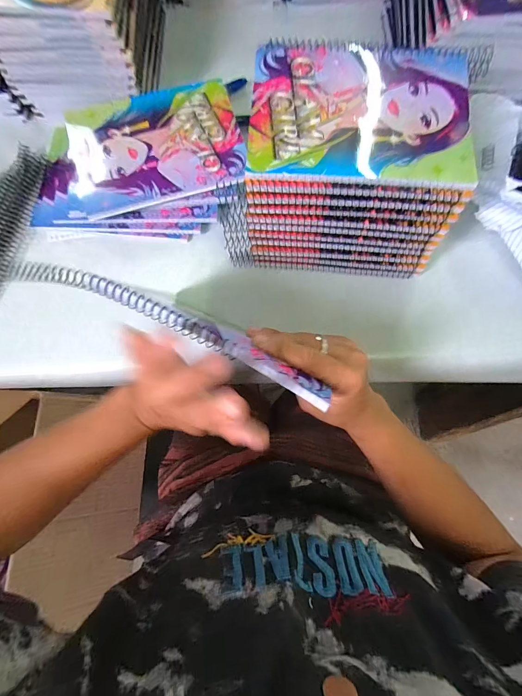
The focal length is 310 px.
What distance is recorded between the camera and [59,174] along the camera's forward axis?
0.392m

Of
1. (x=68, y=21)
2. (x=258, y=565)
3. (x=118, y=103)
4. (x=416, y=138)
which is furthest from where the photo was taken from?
(x=118, y=103)

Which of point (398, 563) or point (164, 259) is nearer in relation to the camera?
point (398, 563)

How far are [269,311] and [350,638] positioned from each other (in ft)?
0.982

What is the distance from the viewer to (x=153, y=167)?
36.8cm

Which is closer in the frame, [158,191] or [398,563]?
[398,563]

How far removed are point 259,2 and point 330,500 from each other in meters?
0.713

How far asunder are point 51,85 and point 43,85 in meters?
0.010

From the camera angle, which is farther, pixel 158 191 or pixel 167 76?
pixel 167 76

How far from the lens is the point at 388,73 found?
0.291m

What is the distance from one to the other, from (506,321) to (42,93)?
637 millimetres

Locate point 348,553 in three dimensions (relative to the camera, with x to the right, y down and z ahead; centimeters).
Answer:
(7.2, 16.7, 25.7)

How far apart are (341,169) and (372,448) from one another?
248 millimetres

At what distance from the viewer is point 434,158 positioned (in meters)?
0.270

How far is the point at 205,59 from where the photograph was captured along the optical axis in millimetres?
511

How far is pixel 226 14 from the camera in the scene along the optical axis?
0.480 meters

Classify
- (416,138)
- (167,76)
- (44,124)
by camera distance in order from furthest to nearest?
(167,76) → (44,124) → (416,138)

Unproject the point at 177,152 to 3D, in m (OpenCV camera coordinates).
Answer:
(-0.100, -0.232, 0.374)

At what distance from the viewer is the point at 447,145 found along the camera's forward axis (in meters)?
0.271

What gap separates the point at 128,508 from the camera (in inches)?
20.84

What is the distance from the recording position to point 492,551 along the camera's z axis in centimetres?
27.6

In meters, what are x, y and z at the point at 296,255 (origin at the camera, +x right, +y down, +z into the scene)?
(0.040, -0.104, 0.353)

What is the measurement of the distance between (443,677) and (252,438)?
165 millimetres
